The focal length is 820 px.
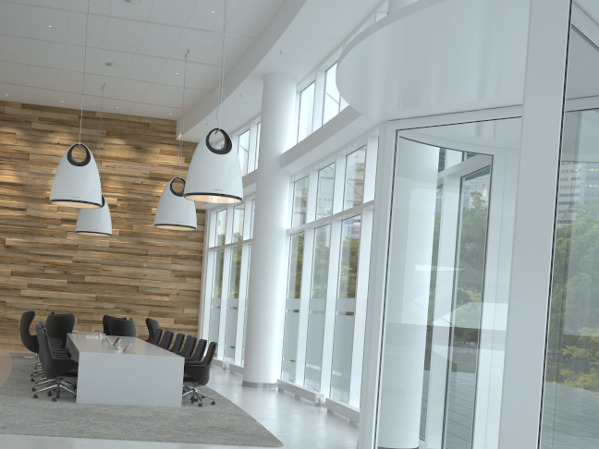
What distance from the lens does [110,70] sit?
61.7 ft

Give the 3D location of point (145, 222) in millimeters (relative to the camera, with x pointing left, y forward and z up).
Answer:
(4297, 22833, 71)

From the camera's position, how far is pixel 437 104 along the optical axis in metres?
6.47

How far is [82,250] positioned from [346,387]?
38.4ft

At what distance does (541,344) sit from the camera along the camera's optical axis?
385cm

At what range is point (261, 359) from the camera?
51.8ft

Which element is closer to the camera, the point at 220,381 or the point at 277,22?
the point at 277,22

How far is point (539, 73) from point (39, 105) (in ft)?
66.4

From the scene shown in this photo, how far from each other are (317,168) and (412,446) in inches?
372

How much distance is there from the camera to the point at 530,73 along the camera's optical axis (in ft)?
13.3

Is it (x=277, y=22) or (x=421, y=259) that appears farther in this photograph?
(x=277, y=22)

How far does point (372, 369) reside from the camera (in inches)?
268

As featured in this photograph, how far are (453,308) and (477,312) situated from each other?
8.0 inches

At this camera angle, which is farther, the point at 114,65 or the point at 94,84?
the point at 94,84

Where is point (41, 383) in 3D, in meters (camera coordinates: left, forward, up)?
(3.98, 12.23, -2.44)

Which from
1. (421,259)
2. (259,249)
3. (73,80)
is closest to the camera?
(421,259)

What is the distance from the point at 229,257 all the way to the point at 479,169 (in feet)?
50.5

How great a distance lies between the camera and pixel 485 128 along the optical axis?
257 inches

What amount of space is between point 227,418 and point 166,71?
10.2 meters

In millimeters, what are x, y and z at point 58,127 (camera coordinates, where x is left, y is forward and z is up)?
(6566, 22410, 2632)

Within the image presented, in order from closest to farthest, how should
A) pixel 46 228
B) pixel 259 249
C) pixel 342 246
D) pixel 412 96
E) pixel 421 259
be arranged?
pixel 412 96 → pixel 421 259 → pixel 342 246 → pixel 259 249 → pixel 46 228

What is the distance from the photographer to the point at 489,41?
5029mm

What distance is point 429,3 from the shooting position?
4.56 meters
